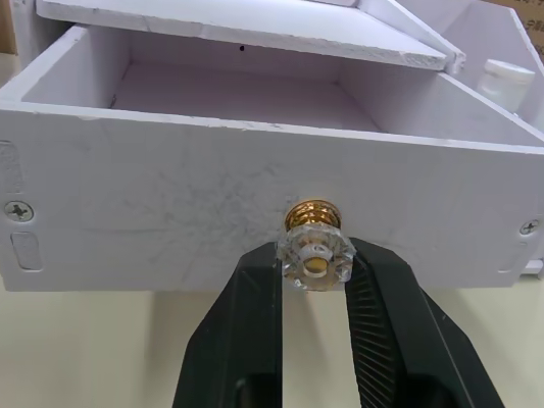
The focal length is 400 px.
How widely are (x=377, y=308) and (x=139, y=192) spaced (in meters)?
0.057

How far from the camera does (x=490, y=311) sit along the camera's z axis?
0.721 feet

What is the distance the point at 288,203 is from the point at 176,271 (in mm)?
36

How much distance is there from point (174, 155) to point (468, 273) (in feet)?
0.319

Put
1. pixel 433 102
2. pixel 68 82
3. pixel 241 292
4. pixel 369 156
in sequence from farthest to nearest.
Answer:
pixel 433 102
pixel 68 82
pixel 369 156
pixel 241 292

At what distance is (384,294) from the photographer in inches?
2.77

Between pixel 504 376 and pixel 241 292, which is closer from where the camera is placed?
pixel 241 292

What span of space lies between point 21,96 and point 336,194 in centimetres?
7.4

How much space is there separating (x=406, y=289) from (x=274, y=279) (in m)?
0.025

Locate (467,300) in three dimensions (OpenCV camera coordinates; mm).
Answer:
(112, 55, 225)

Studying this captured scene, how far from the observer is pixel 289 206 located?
3.86 inches

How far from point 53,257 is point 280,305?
63 mm

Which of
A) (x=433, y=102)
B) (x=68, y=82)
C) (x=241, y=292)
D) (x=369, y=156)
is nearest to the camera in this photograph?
(x=241, y=292)

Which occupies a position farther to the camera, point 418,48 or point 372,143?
point 418,48

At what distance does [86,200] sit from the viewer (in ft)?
0.300

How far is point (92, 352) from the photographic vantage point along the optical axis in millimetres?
163

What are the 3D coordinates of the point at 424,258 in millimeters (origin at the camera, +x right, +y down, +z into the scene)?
(45, 16, 116)

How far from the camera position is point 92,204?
9.2 centimetres

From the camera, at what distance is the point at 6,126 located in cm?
7.9

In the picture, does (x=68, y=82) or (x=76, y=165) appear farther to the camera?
(x=68, y=82)

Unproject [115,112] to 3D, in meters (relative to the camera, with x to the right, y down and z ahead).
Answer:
(-0.032, -0.019, 0.083)

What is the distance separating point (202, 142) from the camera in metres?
0.086

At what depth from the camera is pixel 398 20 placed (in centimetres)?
20.7
